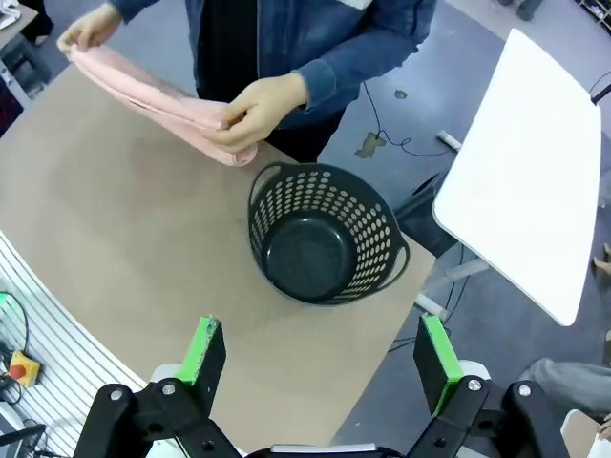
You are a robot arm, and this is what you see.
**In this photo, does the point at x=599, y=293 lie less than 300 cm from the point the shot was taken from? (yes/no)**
Yes.

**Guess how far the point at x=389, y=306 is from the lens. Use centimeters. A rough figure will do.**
74 cm.

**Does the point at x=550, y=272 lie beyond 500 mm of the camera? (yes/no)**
Yes.

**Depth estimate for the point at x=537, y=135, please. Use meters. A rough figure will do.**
1.00 m.

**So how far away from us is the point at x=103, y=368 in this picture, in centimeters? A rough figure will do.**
73 cm.

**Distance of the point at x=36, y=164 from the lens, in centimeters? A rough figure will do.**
70 cm.

